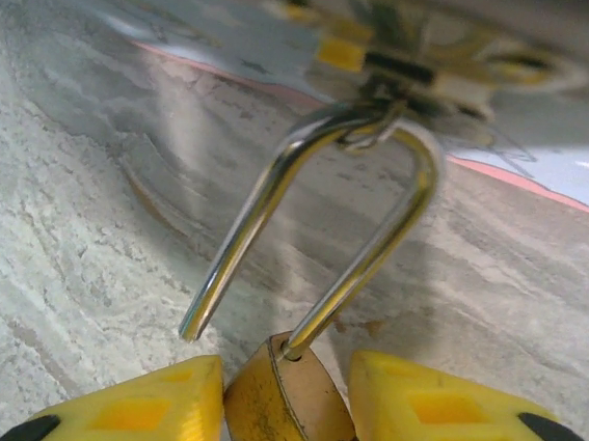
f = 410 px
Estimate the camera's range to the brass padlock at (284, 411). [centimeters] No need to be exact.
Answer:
The brass padlock at (284, 411) sits about 7 centimeters away.
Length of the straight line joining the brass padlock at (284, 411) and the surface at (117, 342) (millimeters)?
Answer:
57 millimeters
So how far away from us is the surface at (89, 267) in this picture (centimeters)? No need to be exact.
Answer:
Depth: 11 centimeters.
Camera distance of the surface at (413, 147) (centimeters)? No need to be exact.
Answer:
The surface at (413, 147) sits about 9 centimeters away.
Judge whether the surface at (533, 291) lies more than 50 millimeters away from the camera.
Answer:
yes
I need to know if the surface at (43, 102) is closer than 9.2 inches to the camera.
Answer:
yes
